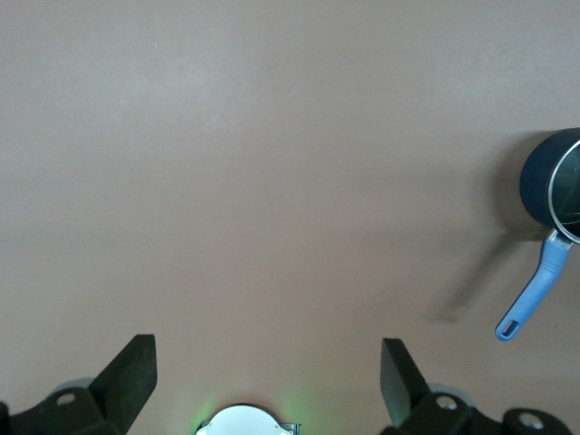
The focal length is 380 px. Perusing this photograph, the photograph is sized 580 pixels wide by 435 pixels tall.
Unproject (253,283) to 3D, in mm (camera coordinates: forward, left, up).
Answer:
(666, 62, -115)

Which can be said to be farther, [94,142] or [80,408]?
[94,142]

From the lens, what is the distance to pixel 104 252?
0.667 metres

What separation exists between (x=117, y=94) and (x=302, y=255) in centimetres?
39.3

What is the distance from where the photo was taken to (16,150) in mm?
630

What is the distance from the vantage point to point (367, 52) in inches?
22.23

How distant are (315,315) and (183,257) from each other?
0.819 feet

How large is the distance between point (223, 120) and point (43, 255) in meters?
0.404

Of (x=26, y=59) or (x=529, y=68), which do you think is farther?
(x=26, y=59)

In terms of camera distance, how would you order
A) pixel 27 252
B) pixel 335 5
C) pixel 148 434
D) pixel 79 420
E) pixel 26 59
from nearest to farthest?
pixel 79 420, pixel 335 5, pixel 26 59, pixel 27 252, pixel 148 434

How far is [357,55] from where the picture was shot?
56.7 cm

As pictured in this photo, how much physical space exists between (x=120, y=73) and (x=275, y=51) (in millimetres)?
244

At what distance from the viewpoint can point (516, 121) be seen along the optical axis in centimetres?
57.6

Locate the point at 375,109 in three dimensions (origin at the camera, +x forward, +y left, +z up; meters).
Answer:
(0.584, -0.131, 0.165)

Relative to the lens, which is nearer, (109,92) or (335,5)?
(335,5)

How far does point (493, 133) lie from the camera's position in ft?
1.910

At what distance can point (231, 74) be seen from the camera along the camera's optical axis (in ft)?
1.911

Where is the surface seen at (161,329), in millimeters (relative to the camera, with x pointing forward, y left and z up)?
(699, 235, -205)

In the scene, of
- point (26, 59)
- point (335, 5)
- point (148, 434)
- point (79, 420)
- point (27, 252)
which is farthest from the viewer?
point (148, 434)

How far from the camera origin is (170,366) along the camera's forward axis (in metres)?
0.716

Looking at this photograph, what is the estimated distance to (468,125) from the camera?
582 mm

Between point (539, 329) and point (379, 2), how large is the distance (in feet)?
1.975

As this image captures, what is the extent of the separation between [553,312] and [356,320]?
338mm
